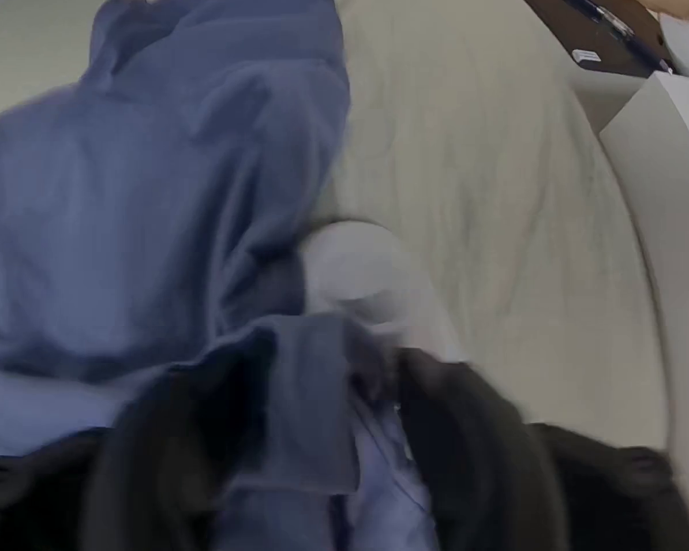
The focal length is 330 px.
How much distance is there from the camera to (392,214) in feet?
0.481

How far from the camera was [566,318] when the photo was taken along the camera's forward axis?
0.137 meters

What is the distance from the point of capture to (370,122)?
0.156 m

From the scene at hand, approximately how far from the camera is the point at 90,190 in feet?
0.460

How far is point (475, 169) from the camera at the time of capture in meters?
0.151

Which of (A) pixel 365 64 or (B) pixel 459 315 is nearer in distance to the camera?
(B) pixel 459 315

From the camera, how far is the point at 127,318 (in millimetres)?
135

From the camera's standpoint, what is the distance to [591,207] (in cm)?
14.8

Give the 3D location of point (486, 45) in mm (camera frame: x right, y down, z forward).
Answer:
(101, -149, 172)

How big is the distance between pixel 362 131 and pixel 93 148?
15.6 centimetres

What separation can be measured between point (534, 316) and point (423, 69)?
0.488ft

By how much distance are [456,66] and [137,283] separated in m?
0.217

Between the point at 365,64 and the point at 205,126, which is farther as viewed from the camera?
the point at 365,64

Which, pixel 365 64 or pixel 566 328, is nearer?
pixel 566 328

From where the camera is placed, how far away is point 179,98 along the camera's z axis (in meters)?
0.148

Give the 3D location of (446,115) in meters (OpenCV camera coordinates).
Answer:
(0.057, -0.084, 0.158)

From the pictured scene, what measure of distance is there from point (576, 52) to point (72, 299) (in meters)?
0.376

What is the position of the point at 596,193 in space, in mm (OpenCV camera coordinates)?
(145, -39, 149)

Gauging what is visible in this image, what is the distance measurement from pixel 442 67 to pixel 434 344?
158 millimetres

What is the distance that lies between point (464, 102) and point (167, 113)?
0.169 meters

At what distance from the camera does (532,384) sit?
5.20 inches
